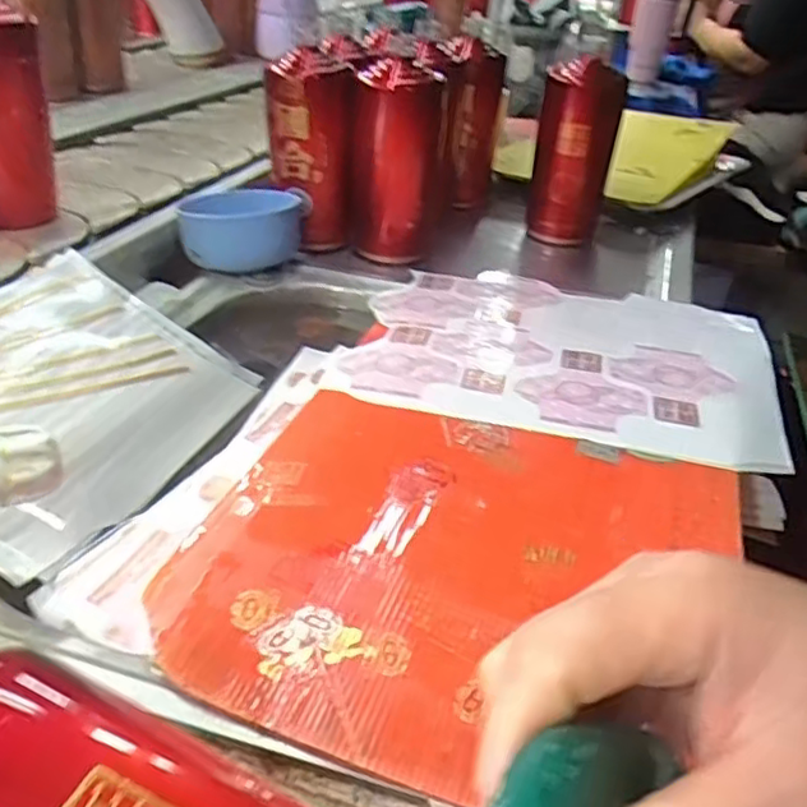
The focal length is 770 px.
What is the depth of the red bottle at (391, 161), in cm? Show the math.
Endpoints: (399, 56), (389, 265)
Actual span ~ 19.9 cm
Span in the image = sqrt((399 - 389)**2 + (265 - 56)**2) = 209 px
Distance = focal length * actual span / span in the image = 770 * 19.9 / 209 = 73.3 cm
